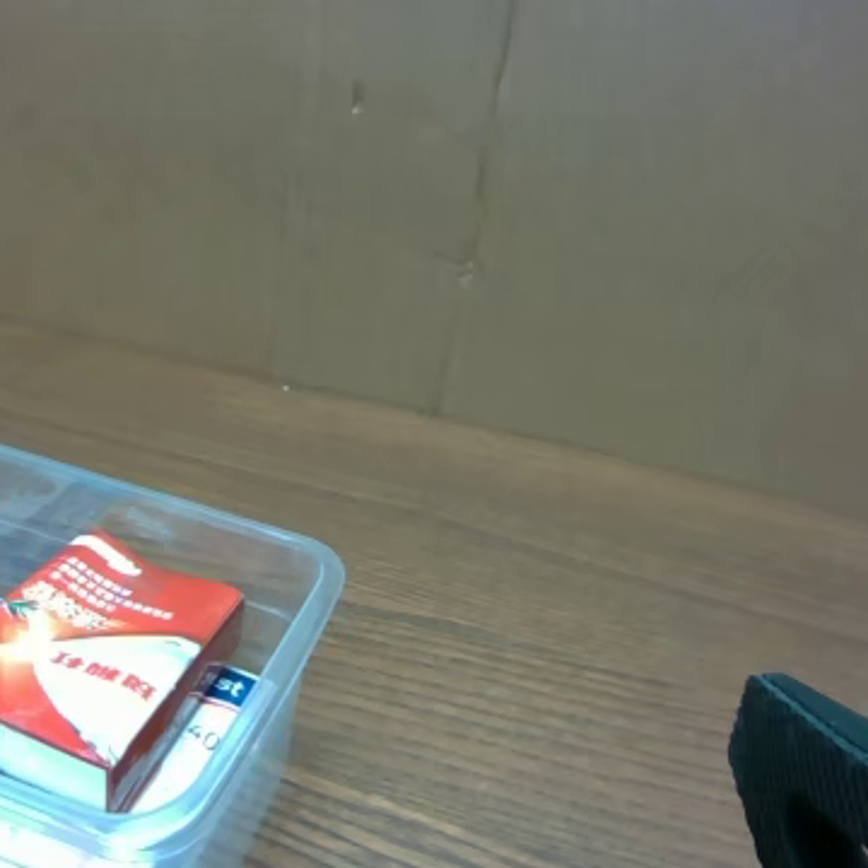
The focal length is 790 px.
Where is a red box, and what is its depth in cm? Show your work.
Location: (92, 652)
Edges: (3, 603), (182, 722)
Size in pixels = sqrt((182 - 3)^2 + (722 - 603)^2) = 215 px
Actual size ≈ 7.2 cm
Distance = focal length * actual size / size in pixels = 790 * 7.2 / 215 = 26.5 cm
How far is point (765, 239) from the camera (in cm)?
52.9
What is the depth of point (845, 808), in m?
0.073
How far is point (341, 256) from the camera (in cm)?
62.0
